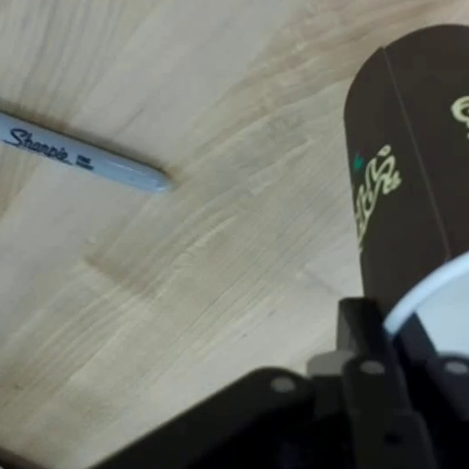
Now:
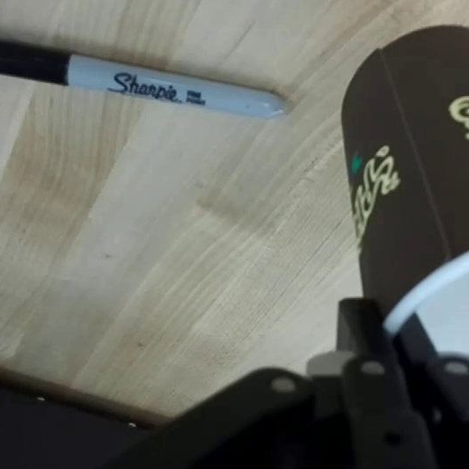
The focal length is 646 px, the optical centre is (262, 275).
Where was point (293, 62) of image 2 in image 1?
[180, 147]
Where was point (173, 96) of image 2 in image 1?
[64, 157]
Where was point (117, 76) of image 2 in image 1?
[13, 131]
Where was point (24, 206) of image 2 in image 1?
out of view
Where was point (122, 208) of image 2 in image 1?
[11, 252]
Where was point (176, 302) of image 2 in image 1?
[56, 350]
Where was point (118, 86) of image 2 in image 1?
[13, 140]
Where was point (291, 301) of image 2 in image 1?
[168, 366]
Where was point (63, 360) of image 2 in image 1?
out of view
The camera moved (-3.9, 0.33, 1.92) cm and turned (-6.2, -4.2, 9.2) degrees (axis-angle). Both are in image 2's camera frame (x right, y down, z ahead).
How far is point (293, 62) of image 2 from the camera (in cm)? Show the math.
Match in image 1: (180, 147)
Lens distortion: small
Without the rotation = (180, 147) rotated by (6.2, 4.2, -9.2) degrees = (201, 85)
Parallax in x = 201 − 293 = -92 px
Pixels from centre = 201 − 262 = -61 px
Depth = (focal length × move right − pixels from centre × move ahead) / parallax = (646 × (-3.9) − (-61) × 1.92) / (-92) = (-2519.4 − (-117.12)) / (-92) = -2402.28 / (-92) = 26.1 cm
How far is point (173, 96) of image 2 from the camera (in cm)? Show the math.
Match in image 1: (64, 157)
Lens distortion: small
Without the rotation = (64, 157) rotated by (6.2, 4.2, -9.2) degrees = (89, 116)
Parallax in x = 89 − 173 = -84 px
Pixels from centre = 89 − 262 = -173 px
Depth = (focal length × move right − pixels from centre × move ahead) / parallax = (646 × (-3.9) − (-173) × 1.92) / (-84) = (-2519.4 − (-332.16)) / (-84) = -2187.24 / (-84) = 26.0 cm
